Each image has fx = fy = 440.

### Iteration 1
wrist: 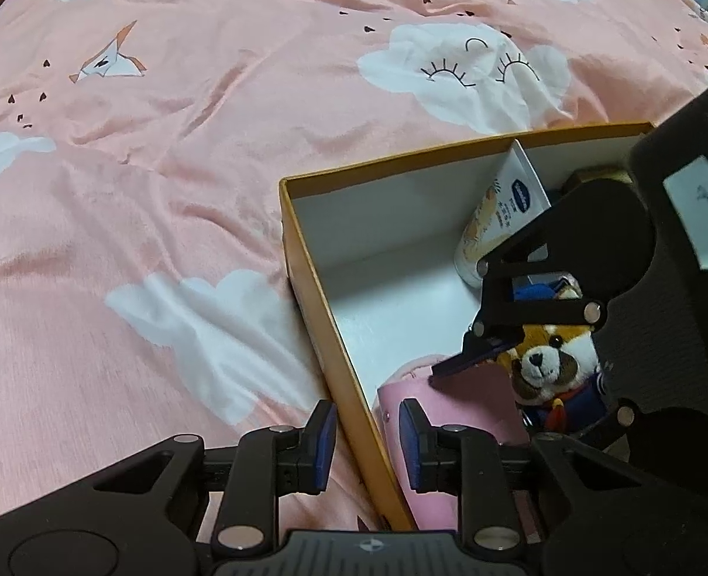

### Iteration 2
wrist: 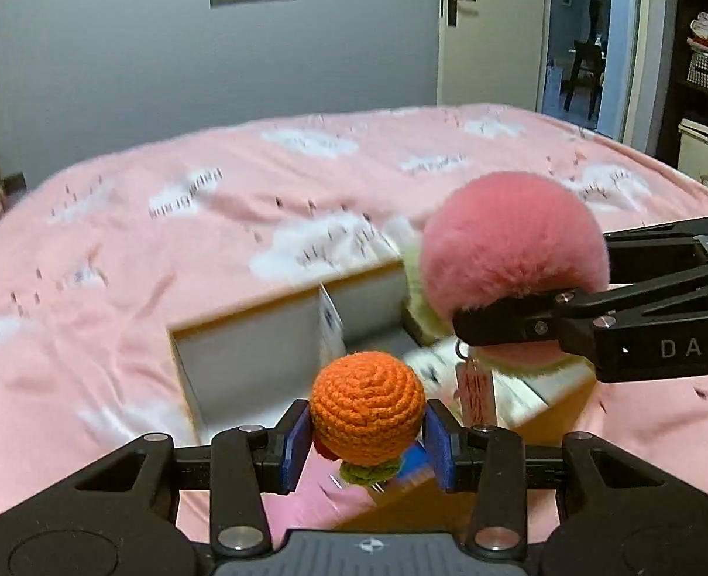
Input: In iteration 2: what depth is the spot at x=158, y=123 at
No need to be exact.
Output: approximately 1.87 metres
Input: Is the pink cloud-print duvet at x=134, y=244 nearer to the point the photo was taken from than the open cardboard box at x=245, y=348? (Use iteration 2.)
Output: nope
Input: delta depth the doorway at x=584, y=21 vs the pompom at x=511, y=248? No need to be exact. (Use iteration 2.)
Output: approximately 4.12 metres
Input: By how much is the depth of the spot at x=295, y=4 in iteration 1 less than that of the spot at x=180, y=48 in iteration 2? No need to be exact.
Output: 1.24 metres
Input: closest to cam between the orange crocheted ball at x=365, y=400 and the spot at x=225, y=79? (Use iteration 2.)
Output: the orange crocheted ball at x=365, y=400
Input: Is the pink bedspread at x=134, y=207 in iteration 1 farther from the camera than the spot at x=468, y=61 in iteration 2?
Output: nope
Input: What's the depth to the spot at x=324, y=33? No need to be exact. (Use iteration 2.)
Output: approximately 1.93 metres
